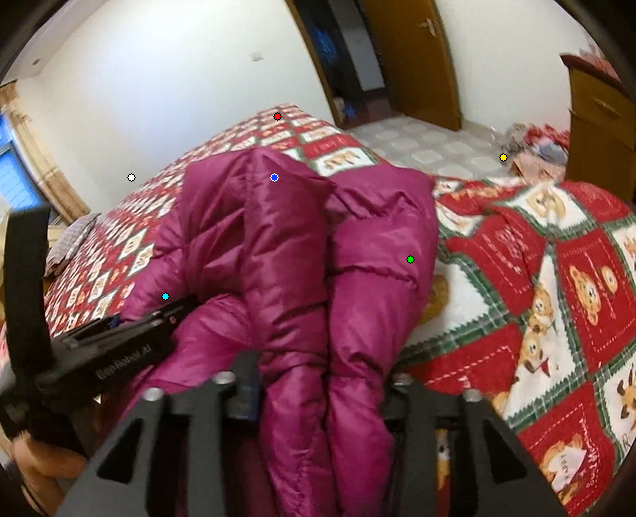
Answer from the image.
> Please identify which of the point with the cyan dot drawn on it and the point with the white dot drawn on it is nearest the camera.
The point with the cyan dot drawn on it.
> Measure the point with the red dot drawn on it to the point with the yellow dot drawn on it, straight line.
Approx. 1293 mm.
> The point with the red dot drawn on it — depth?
Approx. 747 mm.
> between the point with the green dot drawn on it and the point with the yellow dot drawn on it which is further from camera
The point with the yellow dot drawn on it.
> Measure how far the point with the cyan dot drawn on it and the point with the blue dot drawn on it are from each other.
Approx. 92 mm.
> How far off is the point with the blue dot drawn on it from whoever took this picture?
Approx. 98 mm.
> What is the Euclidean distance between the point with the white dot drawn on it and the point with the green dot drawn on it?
Approx. 2317 mm.
